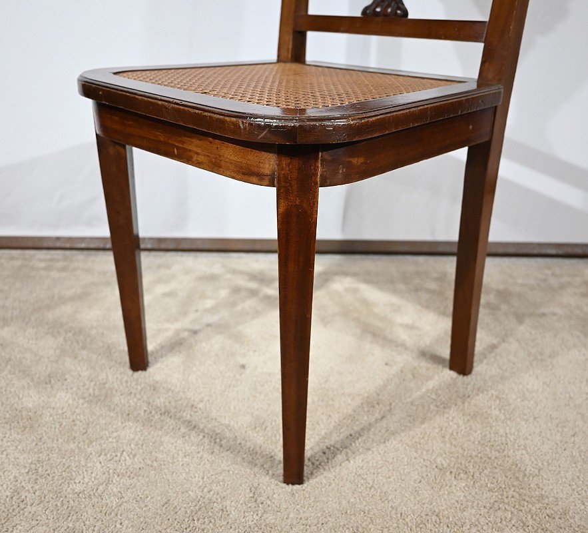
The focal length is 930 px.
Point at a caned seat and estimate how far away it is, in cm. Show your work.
Location: (289, 98)
Edge pixels: (82, 92), (495, 102)
Size in the image = sqrt((495 - 82)**2 + (102 - 92)**2) = 413 px
Real size ~ 53.2 cm
Depth = focal length * real size / size in the image = 930 * 53.2 / 413 = 119.8 cm
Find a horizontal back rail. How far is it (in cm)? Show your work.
Location: (393, 26)
Edge pixels: (295, 21), (485, 32)
Size in the image = sqrt((485 - 295)**2 + (32 - 21)**2) = 190 px
Real size ~ 30.0 cm
Depth = focal length * real size / size in the image = 930 * 30.0 / 190 = 146.8 cm
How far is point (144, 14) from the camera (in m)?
1.90
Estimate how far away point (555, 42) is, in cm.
191.5
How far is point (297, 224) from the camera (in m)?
1.10
